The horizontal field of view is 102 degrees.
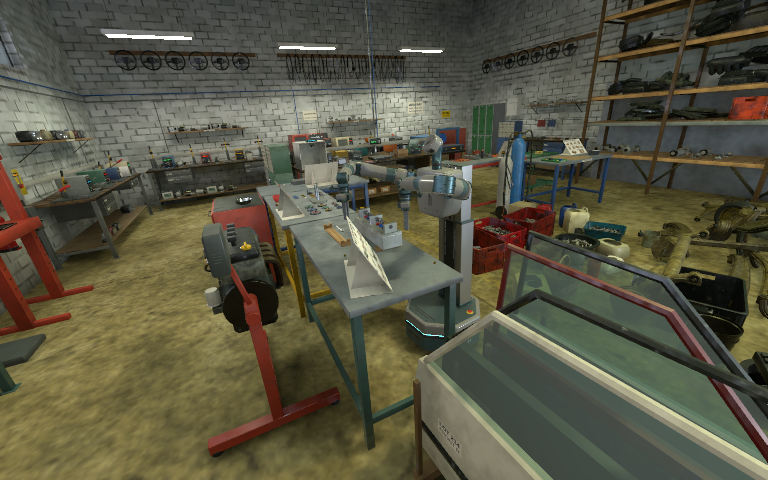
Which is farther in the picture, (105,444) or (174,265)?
(174,265)

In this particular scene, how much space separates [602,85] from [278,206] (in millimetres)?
7546

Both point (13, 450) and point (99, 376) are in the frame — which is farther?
point (99, 376)

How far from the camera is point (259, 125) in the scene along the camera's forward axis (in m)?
7.924

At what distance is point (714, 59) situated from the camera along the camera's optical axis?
4.712 m

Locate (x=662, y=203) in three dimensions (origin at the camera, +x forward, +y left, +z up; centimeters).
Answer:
(521.6, -464.3, 60.8)

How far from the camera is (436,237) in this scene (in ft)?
14.524

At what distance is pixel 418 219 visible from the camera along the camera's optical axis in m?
5.244

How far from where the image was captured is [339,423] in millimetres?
1803

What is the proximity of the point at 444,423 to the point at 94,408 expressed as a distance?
226.6cm

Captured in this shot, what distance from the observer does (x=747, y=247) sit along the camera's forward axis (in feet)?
10.272

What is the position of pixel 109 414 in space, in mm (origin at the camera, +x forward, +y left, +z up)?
(1963, 1722, -1095)

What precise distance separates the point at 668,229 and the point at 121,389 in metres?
5.762

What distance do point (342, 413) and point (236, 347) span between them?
112.8 cm

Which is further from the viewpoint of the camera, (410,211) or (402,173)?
(410,211)

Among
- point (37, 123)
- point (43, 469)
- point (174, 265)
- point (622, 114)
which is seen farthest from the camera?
point (622, 114)

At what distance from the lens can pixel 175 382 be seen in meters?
2.179

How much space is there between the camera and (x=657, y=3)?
5092 mm

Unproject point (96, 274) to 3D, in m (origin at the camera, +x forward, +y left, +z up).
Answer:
(3.978, 3.655, -0.439)

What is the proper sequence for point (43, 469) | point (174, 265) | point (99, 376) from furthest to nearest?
point (174, 265)
point (99, 376)
point (43, 469)

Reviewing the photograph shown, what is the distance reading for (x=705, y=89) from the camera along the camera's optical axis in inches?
189.27

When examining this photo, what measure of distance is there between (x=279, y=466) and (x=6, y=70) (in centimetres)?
622.4

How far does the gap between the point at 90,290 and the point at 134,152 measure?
4.825m
